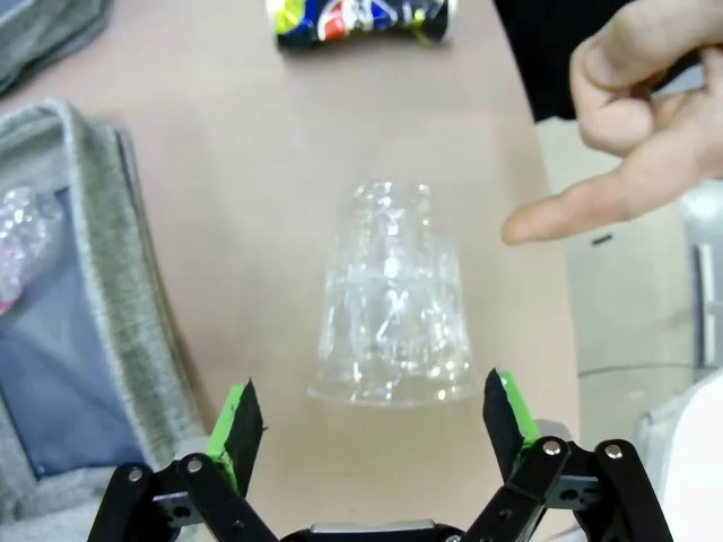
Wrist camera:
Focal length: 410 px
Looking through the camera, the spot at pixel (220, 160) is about 24.6 centimetres away.
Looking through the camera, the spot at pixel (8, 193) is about 19.0 centimetres away.
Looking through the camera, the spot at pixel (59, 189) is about 23.1 centimetres away.
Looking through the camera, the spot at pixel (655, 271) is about 116.8 centimetres away.
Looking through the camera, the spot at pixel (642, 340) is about 117.4 centimetres away.
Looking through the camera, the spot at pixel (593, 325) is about 116.3 centimetres away.
